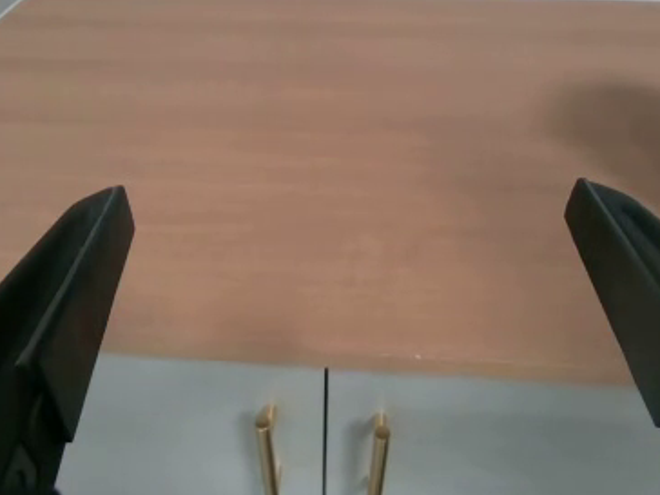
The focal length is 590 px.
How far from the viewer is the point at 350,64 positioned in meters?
0.656

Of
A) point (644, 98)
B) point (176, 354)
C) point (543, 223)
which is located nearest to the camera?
point (176, 354)

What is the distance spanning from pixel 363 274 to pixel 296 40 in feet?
1.274

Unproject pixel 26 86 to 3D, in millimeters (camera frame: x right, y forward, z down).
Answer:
(-313, 591, -166)

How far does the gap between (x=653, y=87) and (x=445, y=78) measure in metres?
0.219

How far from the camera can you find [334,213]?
465 mm

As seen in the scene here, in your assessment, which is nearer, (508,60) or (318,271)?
(318,271)

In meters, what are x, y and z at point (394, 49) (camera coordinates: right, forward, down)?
(0.073, 0.689, -0.231)

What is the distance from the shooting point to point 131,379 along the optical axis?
15.43 inches

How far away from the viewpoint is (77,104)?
56.7cm

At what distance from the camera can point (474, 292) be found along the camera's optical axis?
1.342 feet

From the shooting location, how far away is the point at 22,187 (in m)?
0.470

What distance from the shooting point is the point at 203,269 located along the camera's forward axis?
0.412m

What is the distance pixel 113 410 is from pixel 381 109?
364 mm

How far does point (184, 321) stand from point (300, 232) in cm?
11.3

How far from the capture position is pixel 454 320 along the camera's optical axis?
15.35 inches

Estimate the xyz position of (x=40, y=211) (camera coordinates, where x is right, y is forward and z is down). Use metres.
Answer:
(-0.223, 0.447, -0.028)

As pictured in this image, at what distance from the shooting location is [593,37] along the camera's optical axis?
732 millimetres

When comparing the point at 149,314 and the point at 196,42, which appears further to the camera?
the point at 196,42

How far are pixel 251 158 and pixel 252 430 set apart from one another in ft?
0.733

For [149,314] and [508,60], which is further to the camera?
[508,60]

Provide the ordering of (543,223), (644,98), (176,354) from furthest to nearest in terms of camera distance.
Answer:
1. (644,98)
2. (543,223)
3. (176,354)

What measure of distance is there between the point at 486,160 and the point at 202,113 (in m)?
0.269
